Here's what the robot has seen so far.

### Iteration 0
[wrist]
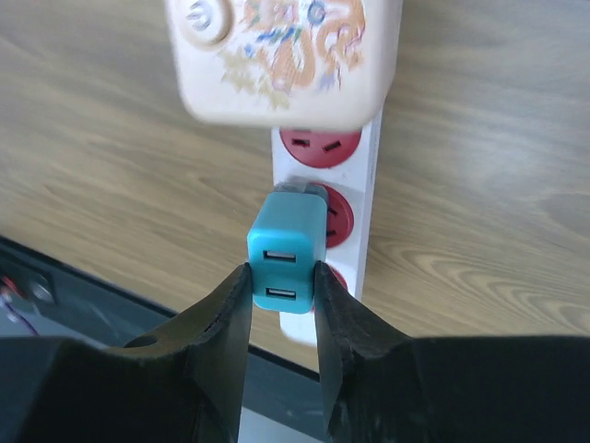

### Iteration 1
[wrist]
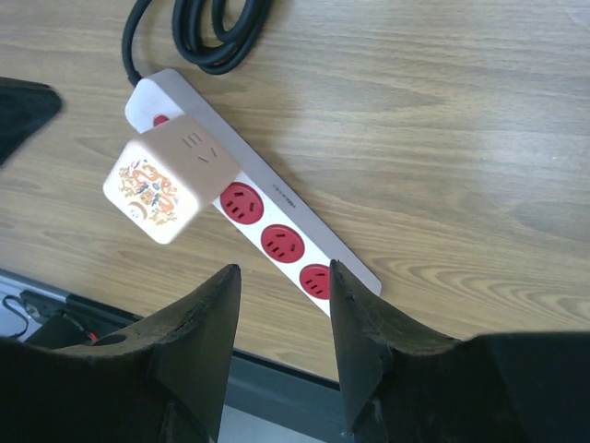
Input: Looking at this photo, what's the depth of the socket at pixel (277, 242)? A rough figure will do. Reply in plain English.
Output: The z-distance from the camera to the socket at pixel (277, 242) is 284mm.
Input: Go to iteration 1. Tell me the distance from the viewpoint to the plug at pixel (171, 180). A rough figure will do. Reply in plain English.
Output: The distance between the lens and the plug at pixel (171, 180) is 205mm.
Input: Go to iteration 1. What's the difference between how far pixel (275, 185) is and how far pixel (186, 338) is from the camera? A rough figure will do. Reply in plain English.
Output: Pixel (275, 185) is farther from the camera than pixel (186, 338) by 201mm.
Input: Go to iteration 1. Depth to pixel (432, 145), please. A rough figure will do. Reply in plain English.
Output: From the lens, pixel (432, 145) is about 233mm away.
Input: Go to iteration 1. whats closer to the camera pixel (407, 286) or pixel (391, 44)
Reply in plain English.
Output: Looking at pixel (407, 286) and pixel (391, 44), the camera sits closer to pixel (391, 44).
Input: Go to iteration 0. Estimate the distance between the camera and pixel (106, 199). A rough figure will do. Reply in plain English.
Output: Pixel (106, 199) lies at roughly 324mm from the camera.
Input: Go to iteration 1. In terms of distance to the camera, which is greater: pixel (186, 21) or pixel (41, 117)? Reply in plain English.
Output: Between pixel (41, 117) and pixel (186, 21), the one that lies farther from the camera is pixel (186, 21).
